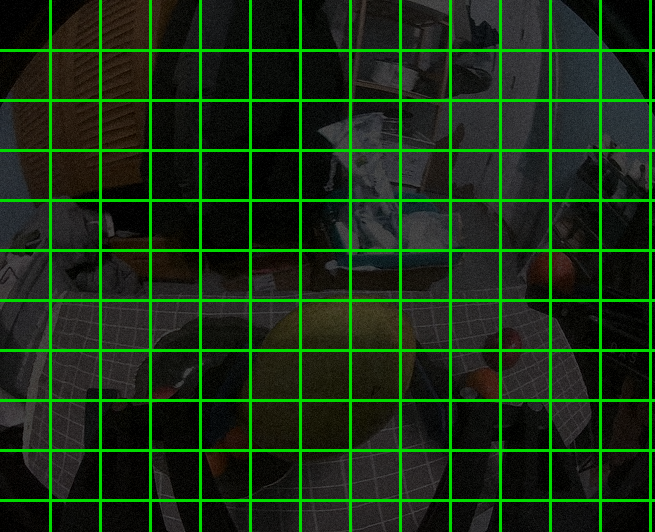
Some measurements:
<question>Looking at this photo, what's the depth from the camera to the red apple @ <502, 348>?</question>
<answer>I'd estimate 340 millimetres.</answer>
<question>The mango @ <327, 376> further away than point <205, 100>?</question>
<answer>no</answer>
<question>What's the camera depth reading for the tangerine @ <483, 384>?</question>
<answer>It's 291 millimetres away.</answer>
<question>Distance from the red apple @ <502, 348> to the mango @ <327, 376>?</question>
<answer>416 millimetres or so.</answer>
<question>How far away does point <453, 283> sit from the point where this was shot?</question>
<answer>It's about 1039 millimetres away.</answer>
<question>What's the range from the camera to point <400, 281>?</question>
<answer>623 millimetres from the camera.</answer>
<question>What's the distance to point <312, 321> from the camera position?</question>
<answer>It's roughly 81 millimetres from the lens.</answer>
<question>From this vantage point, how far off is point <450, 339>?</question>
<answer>Looks like 398 millimetres.</answer>
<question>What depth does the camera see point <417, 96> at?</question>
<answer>Around 579 millimetres.</answer>
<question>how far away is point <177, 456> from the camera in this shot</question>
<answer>About 44 millimetres.</answer>
